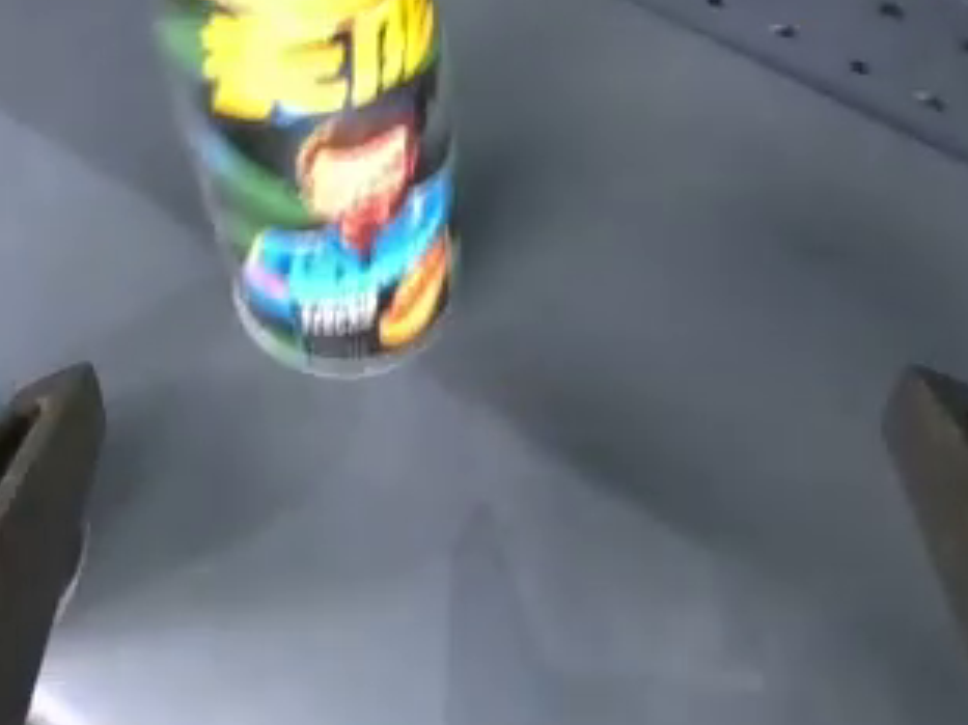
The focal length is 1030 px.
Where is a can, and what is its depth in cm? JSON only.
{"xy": [300, 32], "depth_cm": 17.2}
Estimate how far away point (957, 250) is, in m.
0.312
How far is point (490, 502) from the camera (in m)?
0.282
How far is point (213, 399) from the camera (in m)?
0.295
